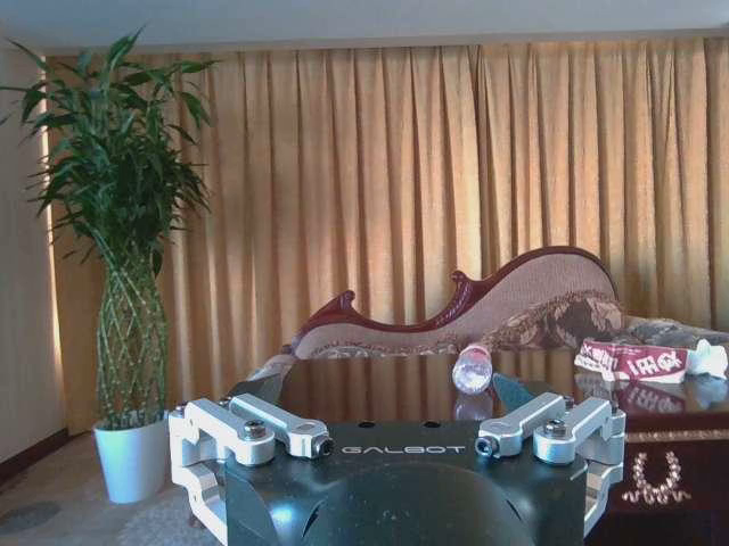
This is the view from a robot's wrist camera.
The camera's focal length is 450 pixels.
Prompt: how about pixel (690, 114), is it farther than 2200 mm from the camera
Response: yes

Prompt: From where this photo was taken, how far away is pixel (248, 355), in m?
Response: 2.809

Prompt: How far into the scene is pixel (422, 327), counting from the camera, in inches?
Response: 88.1

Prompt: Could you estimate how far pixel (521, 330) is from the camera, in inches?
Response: 79.0

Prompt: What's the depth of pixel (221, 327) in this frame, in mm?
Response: 2765

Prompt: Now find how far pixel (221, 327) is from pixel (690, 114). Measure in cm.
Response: 323.4

